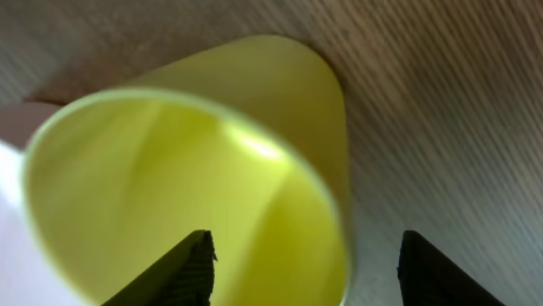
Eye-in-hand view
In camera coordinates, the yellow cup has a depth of 0.155 metres.
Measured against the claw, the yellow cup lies left.
